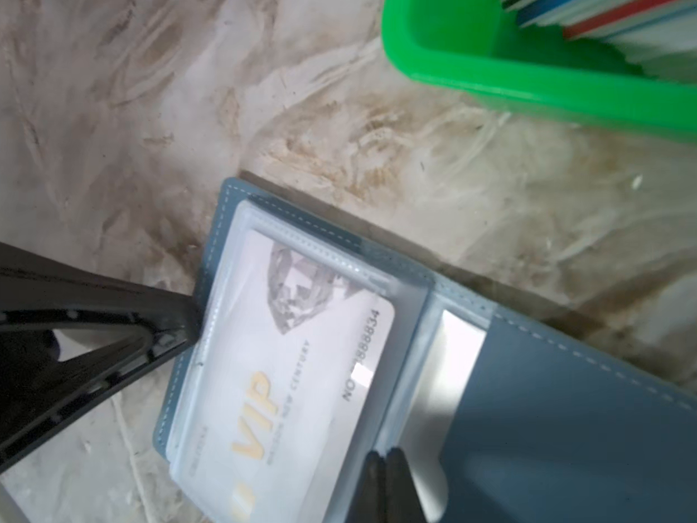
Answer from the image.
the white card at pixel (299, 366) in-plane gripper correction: left 2.5 cm, up 1.5 cm
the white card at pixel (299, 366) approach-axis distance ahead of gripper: 1.9 cm
